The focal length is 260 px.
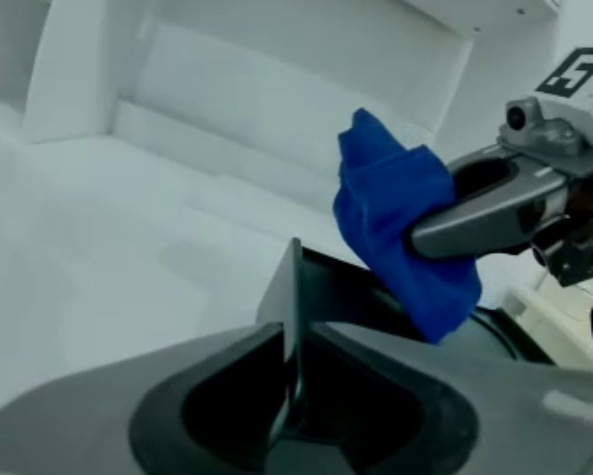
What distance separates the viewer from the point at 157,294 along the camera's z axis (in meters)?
0.211

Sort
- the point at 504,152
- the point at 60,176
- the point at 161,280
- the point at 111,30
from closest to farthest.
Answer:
1. the point at 504,152
2. the point at 161,280
3. the point at 60,176
4. the point at 111,30

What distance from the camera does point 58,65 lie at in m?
0.268

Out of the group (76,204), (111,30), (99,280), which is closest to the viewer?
(99,280)

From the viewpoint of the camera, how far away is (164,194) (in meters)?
0.365

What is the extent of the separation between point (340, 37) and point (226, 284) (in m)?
0.513

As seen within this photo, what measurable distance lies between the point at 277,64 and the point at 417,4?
0.324 metres

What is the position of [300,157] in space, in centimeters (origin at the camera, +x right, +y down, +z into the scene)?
(0.8, -17.0, 54.5)

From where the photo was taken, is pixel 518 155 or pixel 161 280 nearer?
pixel 518 155

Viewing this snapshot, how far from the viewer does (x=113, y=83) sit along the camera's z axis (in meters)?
0.417

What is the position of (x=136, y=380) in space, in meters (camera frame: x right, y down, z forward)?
(-0.042, 0.040, 0.063)

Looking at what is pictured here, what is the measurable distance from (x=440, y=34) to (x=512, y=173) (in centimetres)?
51.6

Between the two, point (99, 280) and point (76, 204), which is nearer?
point (99, 280)

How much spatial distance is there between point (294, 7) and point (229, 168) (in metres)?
0.364

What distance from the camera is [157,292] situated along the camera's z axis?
8.37 inches

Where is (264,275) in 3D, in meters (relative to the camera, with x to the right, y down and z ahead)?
(-0.035, 0.043, 0.300)

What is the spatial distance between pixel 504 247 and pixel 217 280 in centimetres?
24.0

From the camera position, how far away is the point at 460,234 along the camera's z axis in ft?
0.485

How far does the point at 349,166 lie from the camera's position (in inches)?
6.11

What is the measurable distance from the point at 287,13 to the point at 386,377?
0.603 meters

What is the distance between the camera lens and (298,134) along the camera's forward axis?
0.526 m

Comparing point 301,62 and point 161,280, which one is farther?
point 301,62

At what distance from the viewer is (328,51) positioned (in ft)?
1.495
